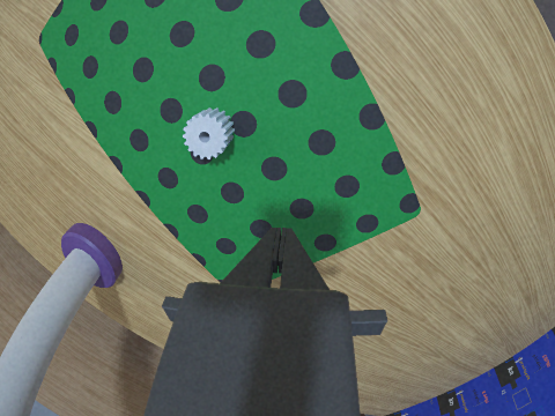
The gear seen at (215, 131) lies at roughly 17.3 centimetres from the camera.
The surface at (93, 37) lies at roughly 15.6 centimetres from the camera.
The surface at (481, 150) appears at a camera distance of 17.7 centimetres.
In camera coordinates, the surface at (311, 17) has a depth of 14.5 centimetres.
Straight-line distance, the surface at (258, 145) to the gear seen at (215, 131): 3.7 centimetres.
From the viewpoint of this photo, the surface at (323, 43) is 15.3 centimetres away.
